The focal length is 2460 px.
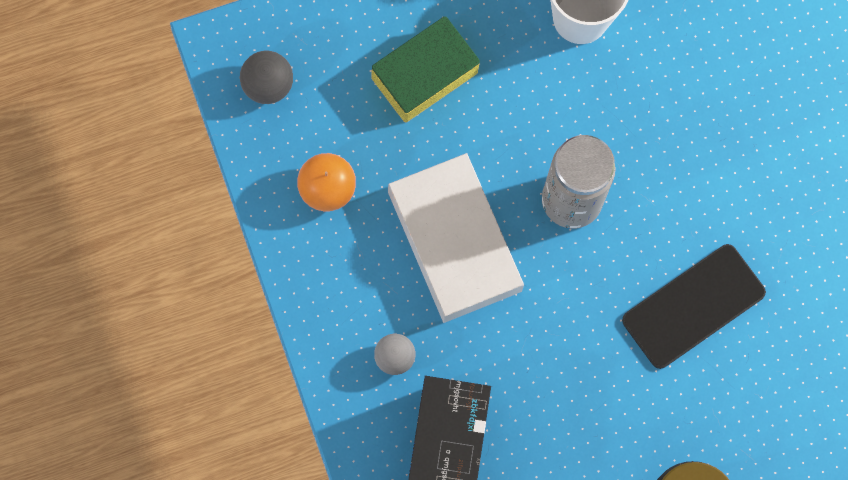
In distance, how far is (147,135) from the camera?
358.3cm

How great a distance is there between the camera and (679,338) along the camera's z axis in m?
2.569

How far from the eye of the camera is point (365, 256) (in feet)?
8.491

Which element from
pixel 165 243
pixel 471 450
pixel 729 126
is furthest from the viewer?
pixel 165 243

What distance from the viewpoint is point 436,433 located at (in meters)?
2.468

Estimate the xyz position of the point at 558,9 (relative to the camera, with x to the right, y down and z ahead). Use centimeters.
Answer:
(14.0, -24.0, 255.3)

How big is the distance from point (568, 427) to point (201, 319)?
107.9 cm

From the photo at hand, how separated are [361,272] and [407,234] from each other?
0.063 metres

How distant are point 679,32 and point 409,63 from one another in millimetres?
301

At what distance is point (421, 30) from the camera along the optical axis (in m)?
2.650

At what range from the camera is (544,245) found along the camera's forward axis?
2597 mm

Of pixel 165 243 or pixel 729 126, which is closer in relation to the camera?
pixel 729 126

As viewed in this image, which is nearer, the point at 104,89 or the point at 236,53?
the point at 236,53

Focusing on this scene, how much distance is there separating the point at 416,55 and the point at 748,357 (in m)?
0.473

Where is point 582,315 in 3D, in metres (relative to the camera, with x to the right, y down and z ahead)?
(0.167, 0.079, 2.580)

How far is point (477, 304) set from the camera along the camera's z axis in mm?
2550

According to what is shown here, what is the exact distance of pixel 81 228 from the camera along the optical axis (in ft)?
11.636
